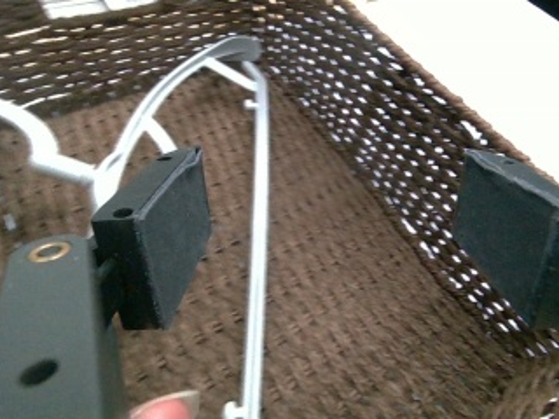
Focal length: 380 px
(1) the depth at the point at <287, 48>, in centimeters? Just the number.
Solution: 34.2
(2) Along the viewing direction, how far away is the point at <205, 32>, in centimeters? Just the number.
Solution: 35.4
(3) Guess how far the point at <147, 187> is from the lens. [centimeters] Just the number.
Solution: 8.9
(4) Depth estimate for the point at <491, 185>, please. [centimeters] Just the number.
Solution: 9.3
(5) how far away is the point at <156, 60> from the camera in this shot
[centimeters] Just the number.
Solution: 34.8
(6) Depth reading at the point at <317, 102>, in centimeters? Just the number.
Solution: 33.7
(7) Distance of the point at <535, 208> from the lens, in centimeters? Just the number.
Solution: 7.9
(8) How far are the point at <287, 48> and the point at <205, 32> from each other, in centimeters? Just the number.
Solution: 7.8
